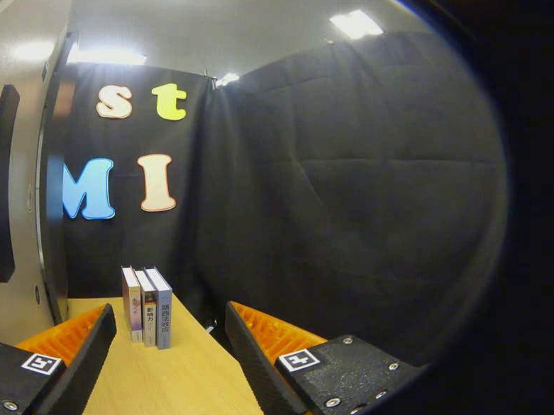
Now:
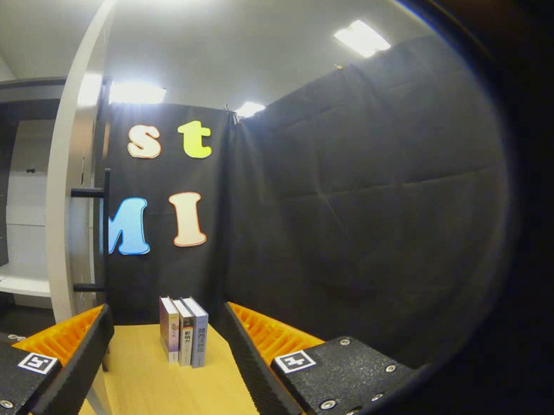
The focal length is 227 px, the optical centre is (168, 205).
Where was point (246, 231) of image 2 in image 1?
[217, 198]
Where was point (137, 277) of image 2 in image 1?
[99, 245]
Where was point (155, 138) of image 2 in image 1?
[127, 99]
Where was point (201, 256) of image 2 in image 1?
[169, 222]
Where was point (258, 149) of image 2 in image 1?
[235, 113]
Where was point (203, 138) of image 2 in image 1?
[178, 101]
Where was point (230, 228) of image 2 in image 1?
[201, 193]
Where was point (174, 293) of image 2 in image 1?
[137, 263]
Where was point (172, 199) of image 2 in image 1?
[141, 161]
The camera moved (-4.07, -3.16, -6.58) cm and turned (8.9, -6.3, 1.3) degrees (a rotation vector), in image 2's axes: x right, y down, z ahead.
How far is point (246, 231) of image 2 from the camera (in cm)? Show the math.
Match in image 1: (217, 198)
Lens distortion: too large to triangulate
Depth by eye: about 102.0 cm
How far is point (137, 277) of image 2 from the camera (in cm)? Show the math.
Match in image 1: (99, 245)
Lens distortion: too large to triangulate
Depth by eye: about 103.0 cm
